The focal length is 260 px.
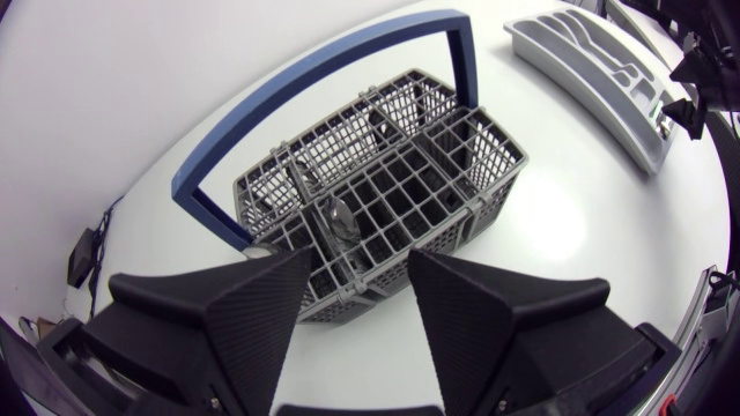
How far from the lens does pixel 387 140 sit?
0.662 ft

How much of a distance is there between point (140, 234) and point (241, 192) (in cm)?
45.1

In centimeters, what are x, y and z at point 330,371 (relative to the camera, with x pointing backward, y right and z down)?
(-23.2, -3.1, 19.7)

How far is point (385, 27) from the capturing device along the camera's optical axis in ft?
0.398

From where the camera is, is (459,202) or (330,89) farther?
(330,89)

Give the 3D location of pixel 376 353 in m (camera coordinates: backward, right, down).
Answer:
(-0.232, 0.018, 0.170)

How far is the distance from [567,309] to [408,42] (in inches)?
21.36

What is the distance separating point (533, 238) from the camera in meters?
0.240

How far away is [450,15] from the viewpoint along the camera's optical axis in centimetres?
12.6

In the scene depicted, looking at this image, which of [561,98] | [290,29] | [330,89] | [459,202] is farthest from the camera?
[290,29]

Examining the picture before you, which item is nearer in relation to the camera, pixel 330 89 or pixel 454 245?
pixel 454 245

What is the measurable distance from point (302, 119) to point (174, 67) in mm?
350

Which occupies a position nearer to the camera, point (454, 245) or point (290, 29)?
point (454, 245)

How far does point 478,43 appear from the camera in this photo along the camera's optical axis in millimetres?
419

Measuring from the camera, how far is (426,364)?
8.39 inches

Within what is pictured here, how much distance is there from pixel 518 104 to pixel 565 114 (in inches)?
3.25

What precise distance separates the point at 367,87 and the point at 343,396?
0.450m

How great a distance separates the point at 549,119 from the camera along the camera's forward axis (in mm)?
301

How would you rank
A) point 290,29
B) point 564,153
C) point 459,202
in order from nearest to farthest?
point 459,202 < point 564,153 < point 290,29

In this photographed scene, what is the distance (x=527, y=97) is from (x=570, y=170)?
0.452ft

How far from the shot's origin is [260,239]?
0.614 feet

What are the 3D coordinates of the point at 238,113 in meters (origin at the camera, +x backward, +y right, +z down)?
(-0.116, -0.059, -0.037)

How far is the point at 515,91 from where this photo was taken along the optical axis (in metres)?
0.340
